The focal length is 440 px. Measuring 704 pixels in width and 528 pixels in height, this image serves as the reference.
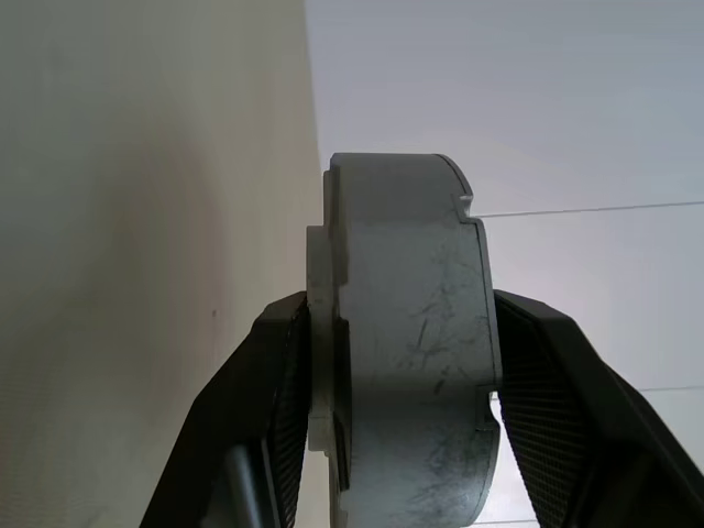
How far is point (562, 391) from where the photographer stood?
6.6 cm

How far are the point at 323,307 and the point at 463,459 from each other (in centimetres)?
3.6

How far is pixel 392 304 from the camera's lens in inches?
2.89

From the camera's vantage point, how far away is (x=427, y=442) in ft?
0.235

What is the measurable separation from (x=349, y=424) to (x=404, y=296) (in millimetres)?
23

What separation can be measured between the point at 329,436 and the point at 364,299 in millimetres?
31

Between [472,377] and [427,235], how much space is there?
0.088 feet

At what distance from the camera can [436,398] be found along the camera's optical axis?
7.0 cm

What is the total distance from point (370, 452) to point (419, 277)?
0.101 feet

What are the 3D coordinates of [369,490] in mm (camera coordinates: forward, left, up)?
(75, -2, -39)

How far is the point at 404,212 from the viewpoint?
8.4cm

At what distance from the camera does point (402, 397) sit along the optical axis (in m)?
0.070

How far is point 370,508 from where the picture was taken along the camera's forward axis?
7.7 cm

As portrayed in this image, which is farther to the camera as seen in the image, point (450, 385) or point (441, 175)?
point (441, 175)

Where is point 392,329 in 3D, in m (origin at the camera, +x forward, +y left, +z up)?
(0.072, -0.006, -0.010)

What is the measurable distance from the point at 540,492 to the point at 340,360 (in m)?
0.042

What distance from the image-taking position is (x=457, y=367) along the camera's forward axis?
7.1cm

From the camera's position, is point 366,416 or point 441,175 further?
point 441,175

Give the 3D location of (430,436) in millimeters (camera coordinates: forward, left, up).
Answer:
(71, -12, -28)

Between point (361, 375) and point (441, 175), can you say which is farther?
point (441, 175)

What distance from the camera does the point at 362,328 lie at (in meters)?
0.072
